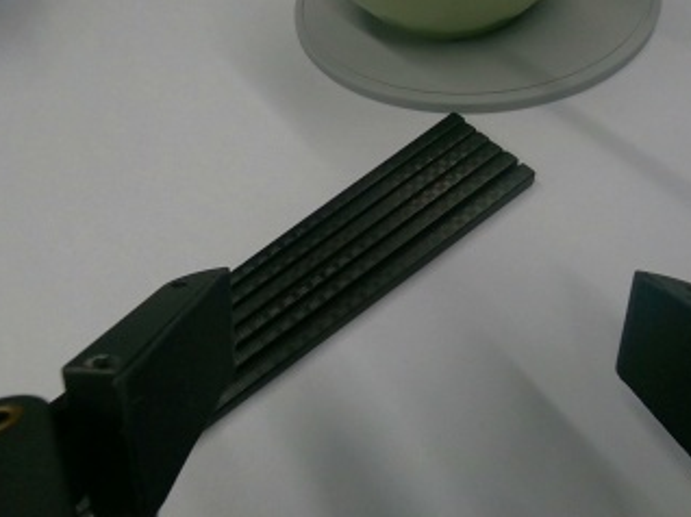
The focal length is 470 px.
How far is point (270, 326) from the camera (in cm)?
13.5
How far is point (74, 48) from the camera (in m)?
0.228
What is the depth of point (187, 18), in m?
0.232
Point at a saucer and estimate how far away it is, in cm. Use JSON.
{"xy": [485, 70], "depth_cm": 18.2}
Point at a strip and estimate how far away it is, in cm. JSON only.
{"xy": [387, 229], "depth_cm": 14.7}
